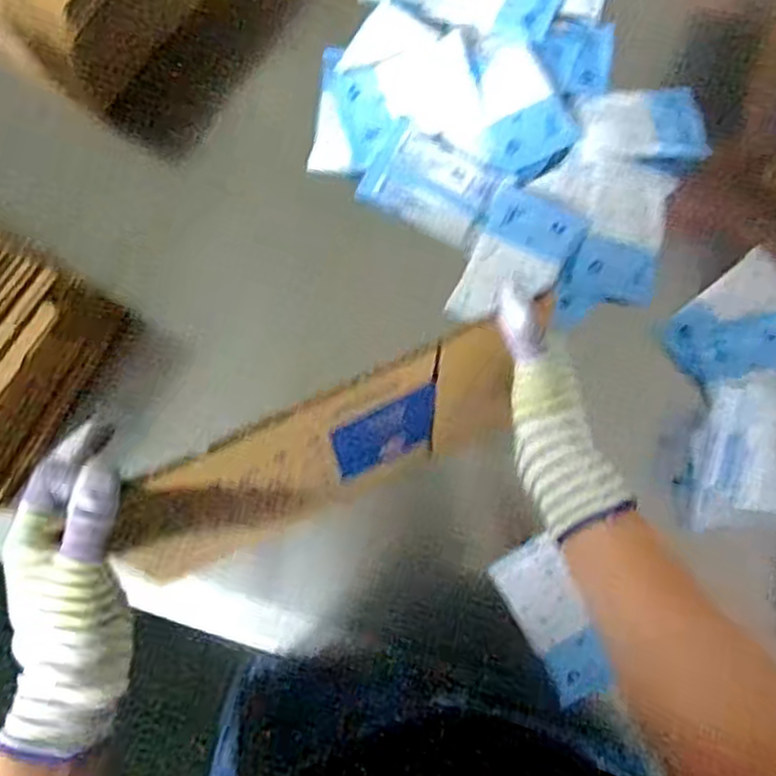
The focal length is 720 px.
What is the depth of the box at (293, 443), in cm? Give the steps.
Endpoints: (112, 549), (510, 365)
True size ≈ 31.1 cm
Apparent size = √((510 − 112)² + (549 − 365)²) = 438 px
Depth = focal length × true size ÷ apparent size = 720 × 31.1 ÷ 438 = 51.1 cm
